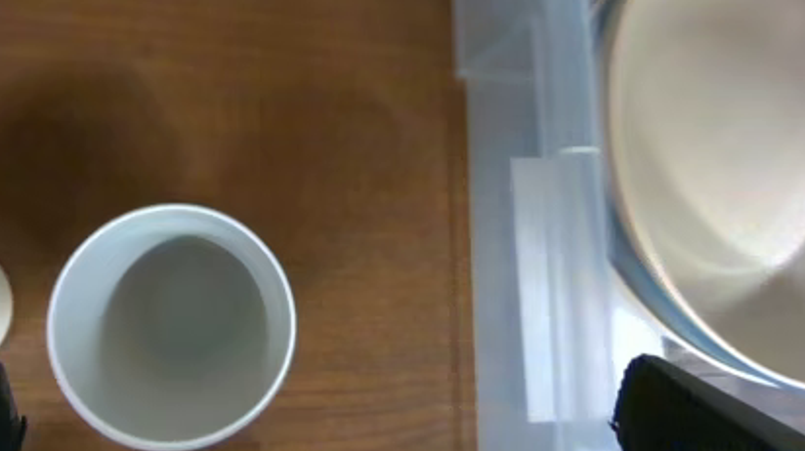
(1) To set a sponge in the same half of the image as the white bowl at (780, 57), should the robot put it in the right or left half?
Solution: right
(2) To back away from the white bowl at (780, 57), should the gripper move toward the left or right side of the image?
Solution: left
